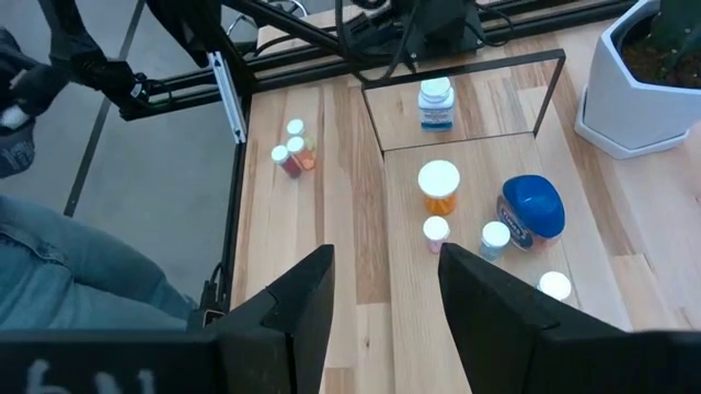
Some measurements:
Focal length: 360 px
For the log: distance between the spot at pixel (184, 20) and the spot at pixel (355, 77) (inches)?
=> 11.0 inches
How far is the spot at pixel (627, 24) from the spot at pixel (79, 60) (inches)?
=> 30.2 inches
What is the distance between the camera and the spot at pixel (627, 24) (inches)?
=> 15.4 inches
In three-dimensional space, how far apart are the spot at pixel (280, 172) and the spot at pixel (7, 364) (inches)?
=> 22.0 inches
